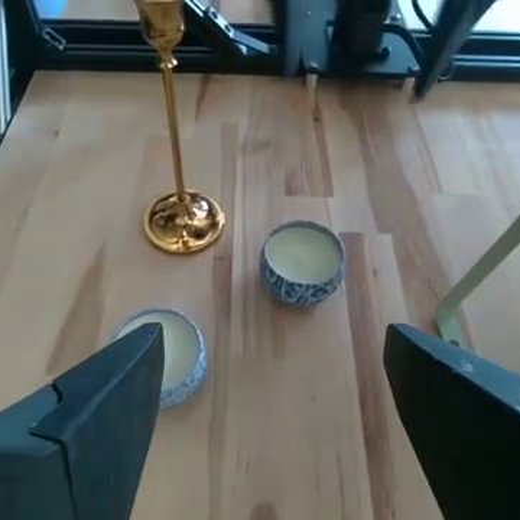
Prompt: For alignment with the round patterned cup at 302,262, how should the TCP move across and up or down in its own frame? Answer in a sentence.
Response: The in-plane displacement from the gripper axis to the round patterned cup at 302,262 amounts to 34 millimeters to the right and 63 millimeters down.

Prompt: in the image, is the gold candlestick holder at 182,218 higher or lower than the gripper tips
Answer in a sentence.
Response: The gold candlestick holder at 182,218 is higher in the image.

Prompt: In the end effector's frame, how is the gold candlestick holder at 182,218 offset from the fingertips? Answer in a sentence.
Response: Measured from the fingertips in the gripper's frame, the gold candlestick holder at 182,218 lies 58 millimeters to the left, 46 millimeters down and 273 millimeters forward.

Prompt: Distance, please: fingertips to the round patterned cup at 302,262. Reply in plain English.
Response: Distance from the fingertips to the round patterned cup at 302,262: 230 millimeters.

